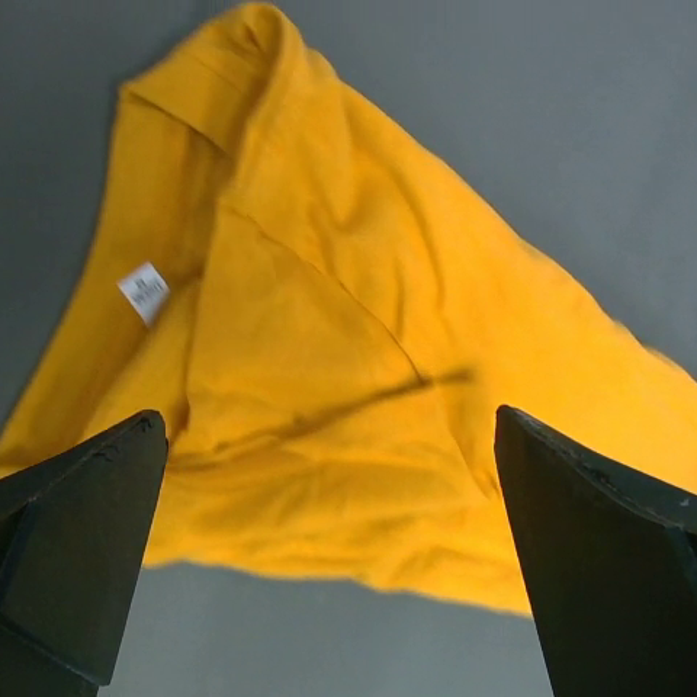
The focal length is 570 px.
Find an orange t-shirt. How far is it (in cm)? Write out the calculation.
Position in the image: (331, 334)
Opposite edges: (223, 565), (513, 231)
Apparent size = √((513 - 223)² + (565 - 231)²) = 442 px
Physical size ≈ 18.3 cm
Depth = focal length · physical size / apparent size = 570 · 18.3 / 442 = 23.6 cm
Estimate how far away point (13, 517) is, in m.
0.080
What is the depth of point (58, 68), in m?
0.185
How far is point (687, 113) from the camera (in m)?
0.320
